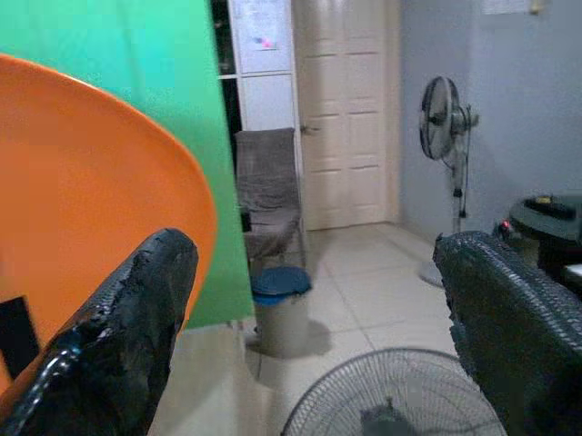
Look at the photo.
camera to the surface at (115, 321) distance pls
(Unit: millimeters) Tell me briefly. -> The distance between the lens and the surface at (115, 321) is 63 mm.
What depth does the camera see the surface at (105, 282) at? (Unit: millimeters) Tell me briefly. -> Seen from the camera, the surface at (105, 282) lies at a depth of 70 mm.
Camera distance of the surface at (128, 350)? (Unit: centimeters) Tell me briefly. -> In camera coordinates, the surface at (128, 350) has a depth of 6.3 cm.
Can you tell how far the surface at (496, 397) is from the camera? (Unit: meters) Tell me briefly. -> The z-distance from the camera to the surface at (496, 397) is 0.075 m.
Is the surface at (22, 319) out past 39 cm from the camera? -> no
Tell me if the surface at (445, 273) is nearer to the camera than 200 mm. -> yes
